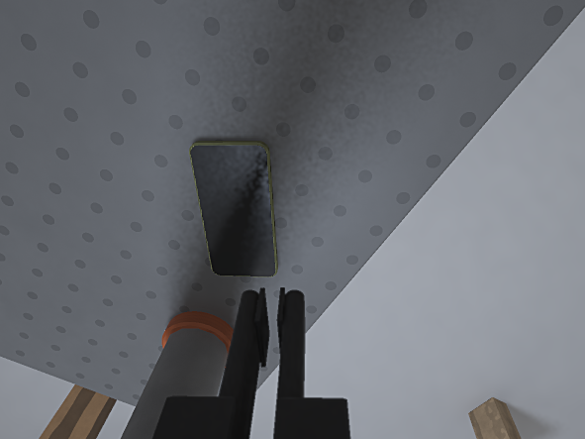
From the camera's point of view, which is nearer: pixel (449,181) or the phone located at (237,206)? Should be the phone located at (237,206).
How far from the camera would you say pixel (335,303) is? The depth is 153.3 cm.
100 cm — is pixel (68,356) closer than that to the camera? Write 1 for yes and 0 for no. 1
Which is at a greater distance from the camera, pixel (346,5) or pixel (153,424)? Pixel (153,424) is further away.
distance camera pixel (161,271) Looks like 41.2 cm.
